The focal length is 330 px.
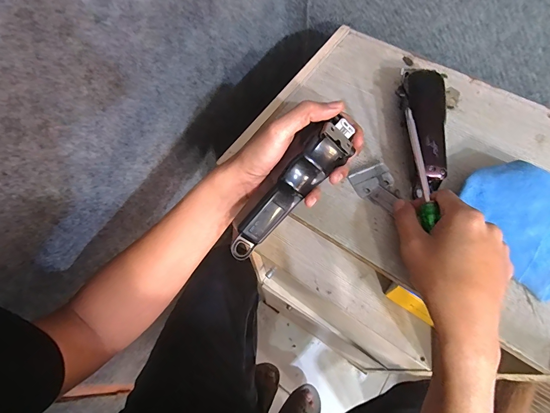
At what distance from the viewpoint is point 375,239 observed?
354 millimetres

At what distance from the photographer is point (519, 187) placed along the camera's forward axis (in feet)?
1.055

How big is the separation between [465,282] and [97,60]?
0.412 m

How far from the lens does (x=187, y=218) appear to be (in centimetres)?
36.3

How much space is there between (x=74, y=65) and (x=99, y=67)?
2.8 centimetres

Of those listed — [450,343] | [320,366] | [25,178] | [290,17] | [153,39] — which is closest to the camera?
[450,343]

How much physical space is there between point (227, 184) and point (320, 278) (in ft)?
1.105

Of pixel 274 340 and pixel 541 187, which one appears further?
pixel 274 340

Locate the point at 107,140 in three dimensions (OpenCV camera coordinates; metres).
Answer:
(-0.211, -0.084, 0.415)

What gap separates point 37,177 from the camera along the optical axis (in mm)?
362

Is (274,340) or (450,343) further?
(274,340)

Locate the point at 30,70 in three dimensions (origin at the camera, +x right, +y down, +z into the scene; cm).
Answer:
(-22.5, -12.5, 30.3)

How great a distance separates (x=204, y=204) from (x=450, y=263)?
0.242 m

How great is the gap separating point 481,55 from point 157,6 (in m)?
0.423

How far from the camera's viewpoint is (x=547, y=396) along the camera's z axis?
0.745m

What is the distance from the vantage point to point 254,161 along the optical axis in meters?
0.325

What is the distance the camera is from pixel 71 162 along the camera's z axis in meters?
0.389

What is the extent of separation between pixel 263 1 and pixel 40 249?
0.494 meters

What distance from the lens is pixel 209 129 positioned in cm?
57.7

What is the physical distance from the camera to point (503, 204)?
12.84 inches

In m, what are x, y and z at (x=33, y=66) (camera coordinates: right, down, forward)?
(-0.223, -0.129, 0.303)

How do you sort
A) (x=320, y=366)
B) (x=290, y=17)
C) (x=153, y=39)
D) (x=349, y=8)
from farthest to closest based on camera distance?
1. (x=320, y=366)
2. (x=290, y=17)
3. (x=349, y=8)
4. (x=153, y=39)
